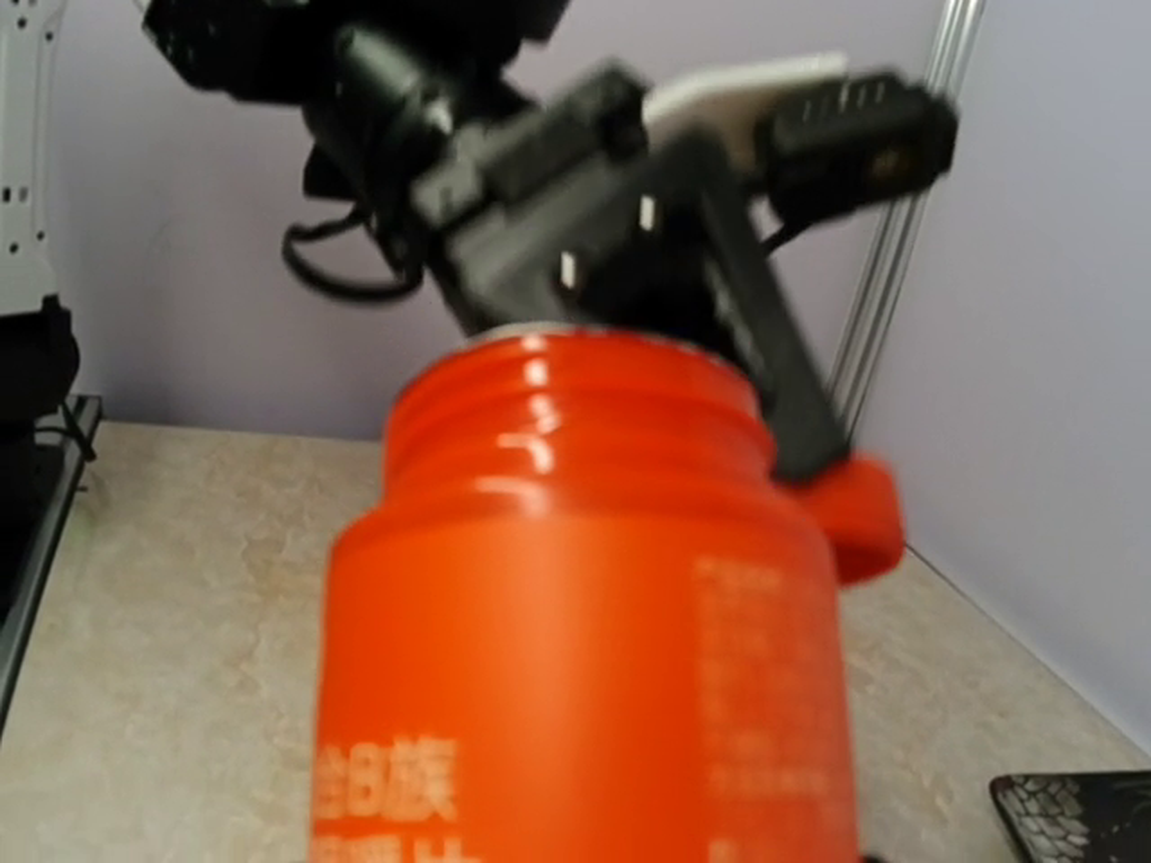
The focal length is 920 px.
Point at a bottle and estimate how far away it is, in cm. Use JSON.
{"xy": [581, 666], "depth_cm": 6.3}
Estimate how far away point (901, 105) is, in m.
0.223
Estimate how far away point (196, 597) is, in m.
0.517
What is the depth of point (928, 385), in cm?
87.2
